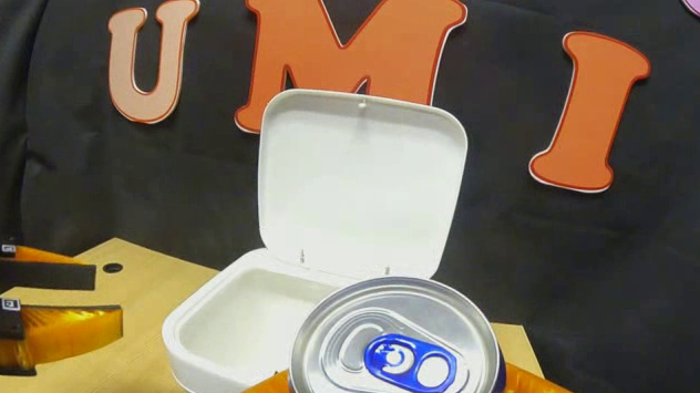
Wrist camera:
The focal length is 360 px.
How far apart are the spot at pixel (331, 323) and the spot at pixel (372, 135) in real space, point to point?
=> ~8.4 in
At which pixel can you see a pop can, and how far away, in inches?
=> (395, 368), 3.4 in
